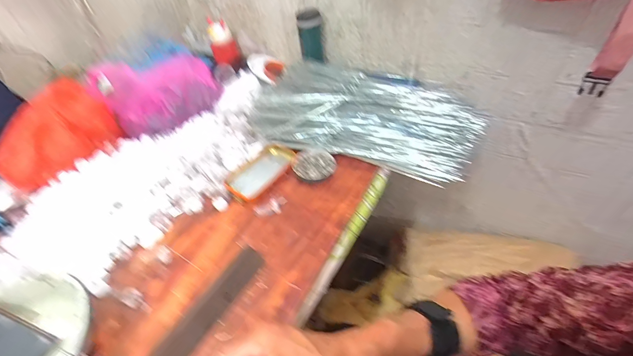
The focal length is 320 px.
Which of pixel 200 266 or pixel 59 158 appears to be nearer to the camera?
pixel 200 266

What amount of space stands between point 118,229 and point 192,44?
80.3cm

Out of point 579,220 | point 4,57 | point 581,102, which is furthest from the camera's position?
point 4,57

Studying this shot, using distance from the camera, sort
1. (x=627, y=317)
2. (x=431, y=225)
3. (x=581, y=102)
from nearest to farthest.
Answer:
(x=627, y=317), (x=581, y=102), (x=431, y=225)

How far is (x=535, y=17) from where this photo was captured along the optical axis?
0.571 meters

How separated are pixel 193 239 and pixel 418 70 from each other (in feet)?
2.093

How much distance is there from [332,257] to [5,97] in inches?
41.67

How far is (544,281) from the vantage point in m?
0.316

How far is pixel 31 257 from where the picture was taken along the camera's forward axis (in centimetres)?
53.8

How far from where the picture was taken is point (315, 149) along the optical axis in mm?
662

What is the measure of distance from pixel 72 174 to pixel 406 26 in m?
0.781

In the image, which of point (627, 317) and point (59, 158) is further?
point (59, 158)

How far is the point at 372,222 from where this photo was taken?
4.276 feet

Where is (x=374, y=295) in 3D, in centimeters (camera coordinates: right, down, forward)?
(19.5, 39.3, 106.5)

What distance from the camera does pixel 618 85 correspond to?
61.1 cm

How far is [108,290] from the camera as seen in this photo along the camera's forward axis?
49.0 cm

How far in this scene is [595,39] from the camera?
0.578 metres

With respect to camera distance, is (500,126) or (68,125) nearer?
(68,125)

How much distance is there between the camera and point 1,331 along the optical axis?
1.372 ft

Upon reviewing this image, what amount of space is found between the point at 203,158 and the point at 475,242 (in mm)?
774

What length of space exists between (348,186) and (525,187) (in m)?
0.546

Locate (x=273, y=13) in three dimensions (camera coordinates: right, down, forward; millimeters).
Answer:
(-118, -451, 875)

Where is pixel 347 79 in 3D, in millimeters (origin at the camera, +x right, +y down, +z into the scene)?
(73, -236, 762)
